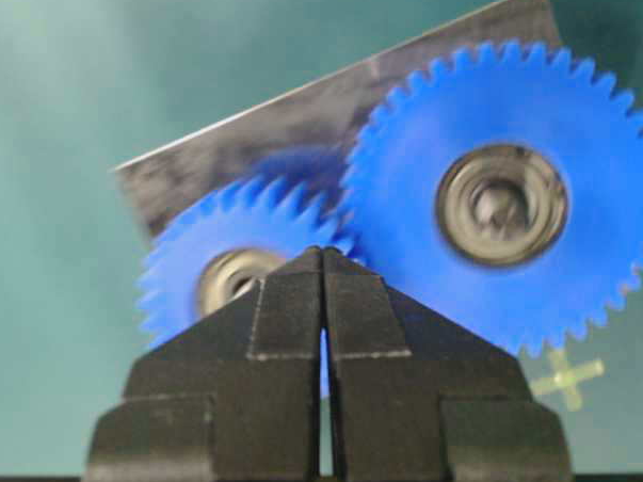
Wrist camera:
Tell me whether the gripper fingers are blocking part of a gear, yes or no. Yes, the dark gripper fingers cover part of a blue gear.
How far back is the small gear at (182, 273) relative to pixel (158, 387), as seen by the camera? 100 millimeters
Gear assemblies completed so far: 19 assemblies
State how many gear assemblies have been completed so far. So far, 19 assemblies have been completed.
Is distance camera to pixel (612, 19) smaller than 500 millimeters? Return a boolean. true
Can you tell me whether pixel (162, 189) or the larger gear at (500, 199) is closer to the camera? the larger gear at (500, 199)
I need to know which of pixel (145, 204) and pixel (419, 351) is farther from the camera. pixel (145, 204)
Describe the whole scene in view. Two blue toothed gears with metallic centers sit on a grey metal plate, which rests on a teal-green surface. Dark gripper fingers reach in from the bottom of the view, partly covering the gear on the left. A pale yellow-green cross-shaped mark is visible on the surface at the lower right.
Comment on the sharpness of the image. The image is somewhat blurry, especially around the gear on the left and the plate.
